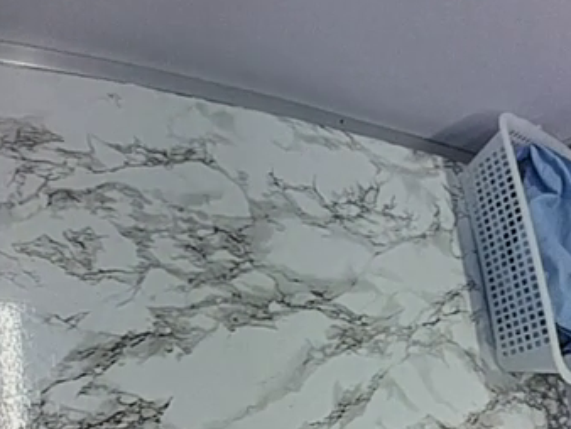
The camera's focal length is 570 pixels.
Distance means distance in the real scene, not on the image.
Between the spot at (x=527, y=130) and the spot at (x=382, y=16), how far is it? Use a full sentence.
The spot at (x=382, y=16) and the spot at (x=527, y=130) are 12.6 inches apart.
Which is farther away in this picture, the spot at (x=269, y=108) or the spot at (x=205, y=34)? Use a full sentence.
Seen from the camera, of the spot at (x=269, y=108) and the spot at (x=205, y=34) the further one is the spot at (x=269, y=108).
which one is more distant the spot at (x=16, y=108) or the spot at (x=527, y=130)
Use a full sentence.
Of the spot at (x=16, y=108) and the spot at (x=527, y=130), the one sitting further away is the spot at (x=527, y=130).
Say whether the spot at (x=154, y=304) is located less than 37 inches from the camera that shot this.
Yes.
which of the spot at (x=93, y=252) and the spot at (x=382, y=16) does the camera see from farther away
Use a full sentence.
When the spot at (x=93, y=252) and the spot at (x=382, y=16) are compared by camera distance, the farther is the spot at (x=382, y=16).
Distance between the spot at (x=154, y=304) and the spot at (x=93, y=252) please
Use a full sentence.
The spot at (x=93, y=252) lies at a distance from the spot at (x=154, y=304) of about 2.5 inches.
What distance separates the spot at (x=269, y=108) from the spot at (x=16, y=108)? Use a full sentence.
The actual distance between the spot at (x=269, y=108) and the spot at (x=16, y=108) is close to 10.2 inches.
